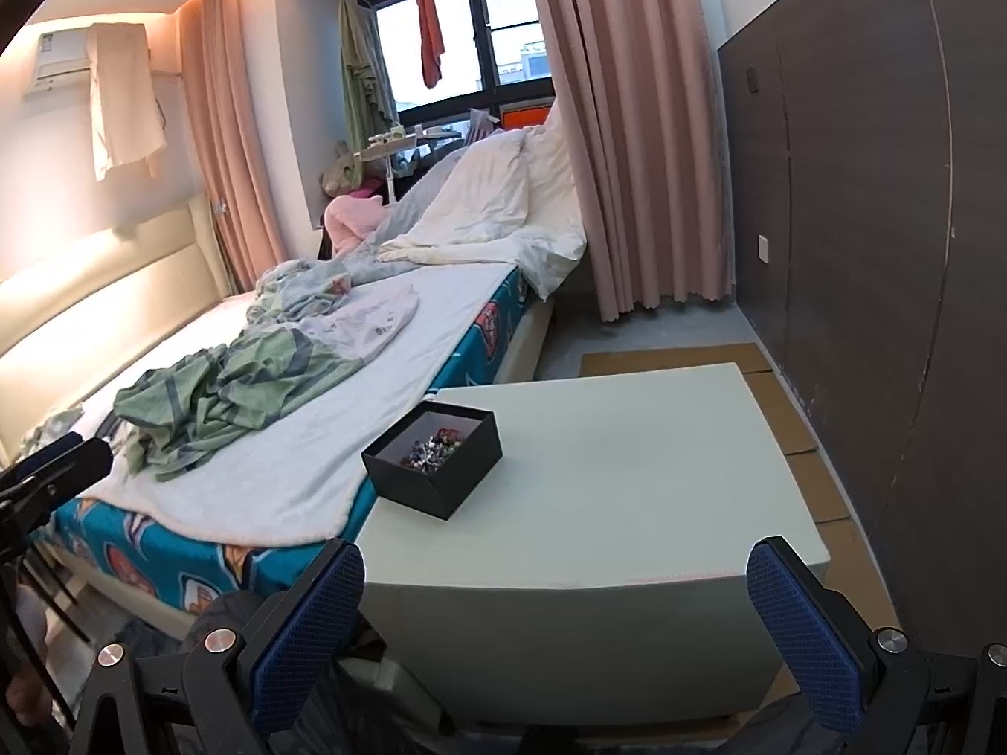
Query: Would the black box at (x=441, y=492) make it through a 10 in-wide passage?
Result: yes
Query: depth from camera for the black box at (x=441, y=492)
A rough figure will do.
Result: 0.43 m
